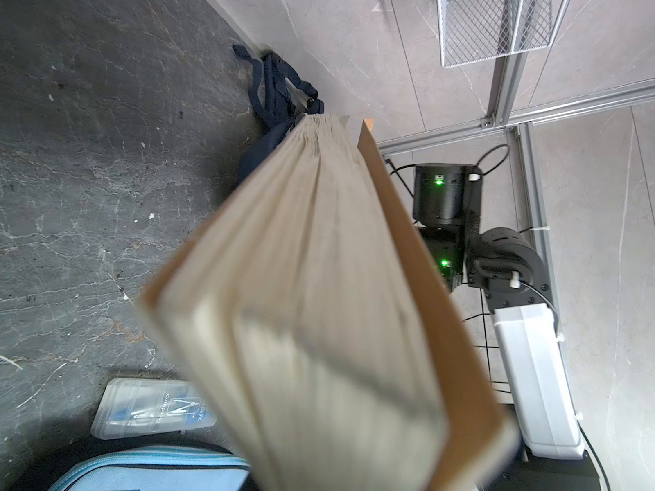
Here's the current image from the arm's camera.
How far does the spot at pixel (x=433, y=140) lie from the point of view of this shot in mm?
805
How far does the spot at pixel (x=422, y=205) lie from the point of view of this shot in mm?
302
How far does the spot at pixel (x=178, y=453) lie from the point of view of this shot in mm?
262
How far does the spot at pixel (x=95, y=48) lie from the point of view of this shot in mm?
249
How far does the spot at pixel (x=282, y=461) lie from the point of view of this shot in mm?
68
